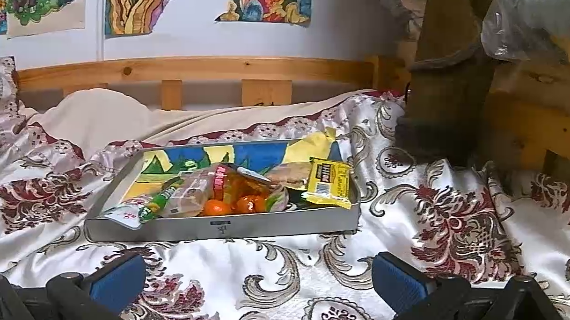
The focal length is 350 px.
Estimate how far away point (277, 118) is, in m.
0.708
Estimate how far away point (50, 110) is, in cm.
68.5
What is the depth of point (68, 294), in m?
0.075
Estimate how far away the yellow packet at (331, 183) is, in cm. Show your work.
Physical span ≈ 5.2 cm
Opposite edges: (307, 179), (349, 186)
Span in the image = √((349 − 307)² + (186 − 179)²) = 43 px
Depth = focal length × physical span ÷ span in the image = 350 × 5.2 ÷ 43 = 42.3 cm
